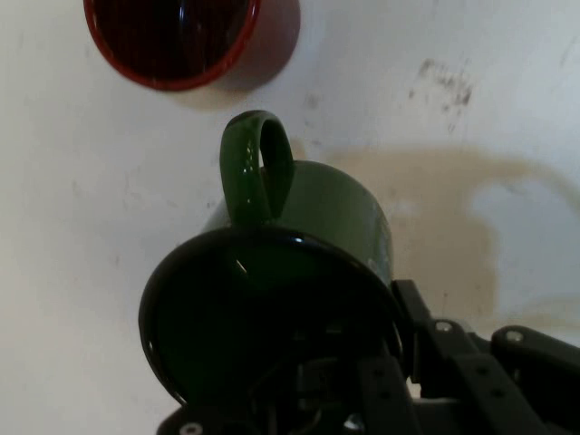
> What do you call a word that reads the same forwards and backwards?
It is called a palindrome.
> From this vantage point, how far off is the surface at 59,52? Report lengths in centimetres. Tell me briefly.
The camera sees the surface at 59,52 at a depth of 40 cm.
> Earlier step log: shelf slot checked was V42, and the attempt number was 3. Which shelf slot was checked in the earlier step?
V42
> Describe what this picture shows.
A black gripper is at a green mug on a scuffed white surface, with part of a red cup nearby.
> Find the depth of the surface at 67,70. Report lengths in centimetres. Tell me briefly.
From the lens, the surface at 67,70 is about 40 cm away.
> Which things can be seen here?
Green mug, red cup, black gripper
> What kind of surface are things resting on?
A white, scuffed surface
